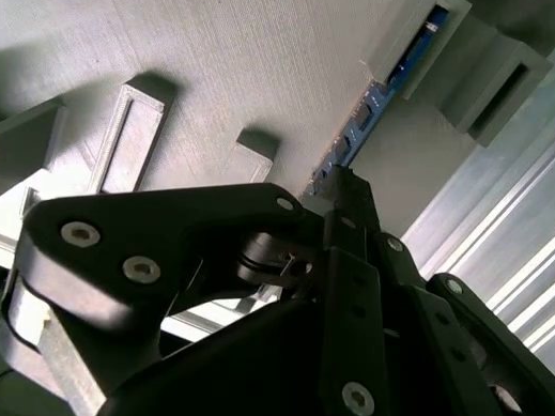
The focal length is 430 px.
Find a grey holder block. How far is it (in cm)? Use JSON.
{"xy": [147, 96], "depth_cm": 16.1}
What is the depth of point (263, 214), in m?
0.11
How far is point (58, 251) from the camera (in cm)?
7.0
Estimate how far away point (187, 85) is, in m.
0.17
